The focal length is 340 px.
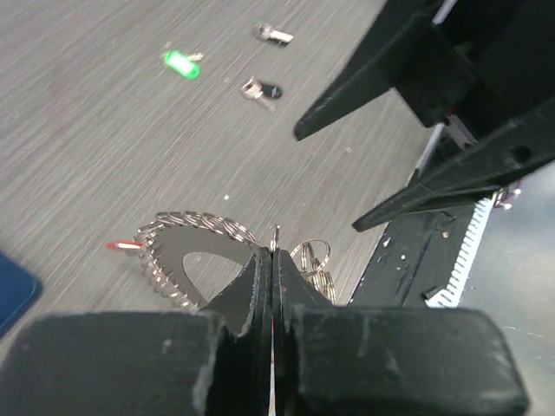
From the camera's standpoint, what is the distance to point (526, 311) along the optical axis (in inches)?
17.78

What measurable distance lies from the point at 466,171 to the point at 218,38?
43.1 cm

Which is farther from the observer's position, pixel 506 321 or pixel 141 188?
pixel 506 321

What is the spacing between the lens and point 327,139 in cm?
46.7

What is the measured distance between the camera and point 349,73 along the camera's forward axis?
176mm

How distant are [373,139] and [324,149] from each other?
0.080 metres

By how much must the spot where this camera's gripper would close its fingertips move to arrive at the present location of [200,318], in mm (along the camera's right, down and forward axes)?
(-4, -7, -115)

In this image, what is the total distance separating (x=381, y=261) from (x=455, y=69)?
289 mm

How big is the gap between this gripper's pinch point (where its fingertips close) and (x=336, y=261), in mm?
277

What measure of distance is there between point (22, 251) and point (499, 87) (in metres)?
0.413

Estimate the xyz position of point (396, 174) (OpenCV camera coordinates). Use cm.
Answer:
(16.6, -4.9, 47.7)

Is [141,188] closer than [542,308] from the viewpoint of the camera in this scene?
Yes

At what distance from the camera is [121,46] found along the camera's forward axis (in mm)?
438

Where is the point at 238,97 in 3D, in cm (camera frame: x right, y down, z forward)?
(-5.4, -15.1, 45.6)

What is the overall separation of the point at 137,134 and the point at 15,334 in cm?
23.8

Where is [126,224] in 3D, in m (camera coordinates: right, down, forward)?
(-0.165, 0.015, 0.369)

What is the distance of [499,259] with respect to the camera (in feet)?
1.537

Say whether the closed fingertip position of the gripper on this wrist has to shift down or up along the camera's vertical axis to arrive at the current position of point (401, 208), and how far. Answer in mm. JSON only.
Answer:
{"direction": "up", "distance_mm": 19}

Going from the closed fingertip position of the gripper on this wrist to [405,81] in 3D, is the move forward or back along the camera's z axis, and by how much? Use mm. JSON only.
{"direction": "forward", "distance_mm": 56}

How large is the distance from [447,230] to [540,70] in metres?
0.351

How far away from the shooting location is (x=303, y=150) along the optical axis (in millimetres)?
453

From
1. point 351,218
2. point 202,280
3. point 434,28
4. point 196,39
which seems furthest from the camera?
point 196,39

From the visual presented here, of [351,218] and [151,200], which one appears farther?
[351,218]

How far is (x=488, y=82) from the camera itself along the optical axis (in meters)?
0.164

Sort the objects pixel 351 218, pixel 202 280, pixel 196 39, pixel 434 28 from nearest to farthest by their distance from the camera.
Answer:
pixel 434 28, pixel 202 280, pixel 351 218, pixel 196 39

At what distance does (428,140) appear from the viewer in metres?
0.511

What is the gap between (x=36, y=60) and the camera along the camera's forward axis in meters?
0.404
